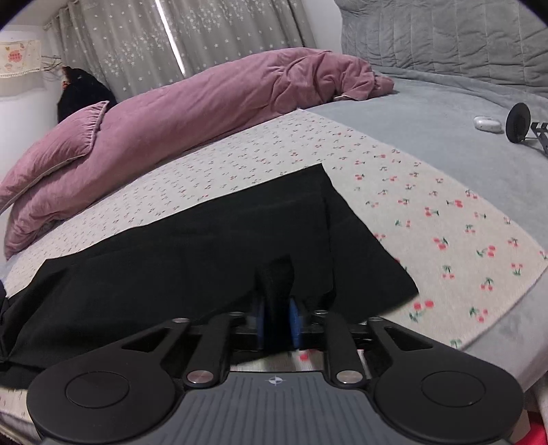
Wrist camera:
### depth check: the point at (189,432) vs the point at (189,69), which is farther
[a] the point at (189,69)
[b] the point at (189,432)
[a] the point at (189,69)

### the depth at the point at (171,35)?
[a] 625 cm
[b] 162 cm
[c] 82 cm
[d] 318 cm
[b] 162 cm

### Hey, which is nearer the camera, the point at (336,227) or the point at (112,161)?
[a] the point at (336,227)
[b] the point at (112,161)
[a] the point at (336,227)

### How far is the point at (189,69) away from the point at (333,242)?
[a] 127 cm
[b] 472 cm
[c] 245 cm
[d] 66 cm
[c] 245 cm

